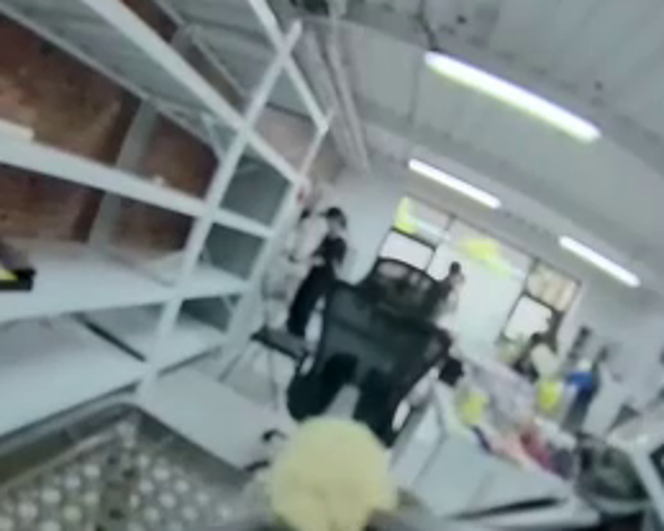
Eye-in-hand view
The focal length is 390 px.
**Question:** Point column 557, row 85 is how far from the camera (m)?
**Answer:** approx. 2.37 metres

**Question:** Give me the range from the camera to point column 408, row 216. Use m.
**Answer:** approx. 5.25 metres

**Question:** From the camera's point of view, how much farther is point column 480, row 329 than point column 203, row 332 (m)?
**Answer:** approx. 2.44 metres

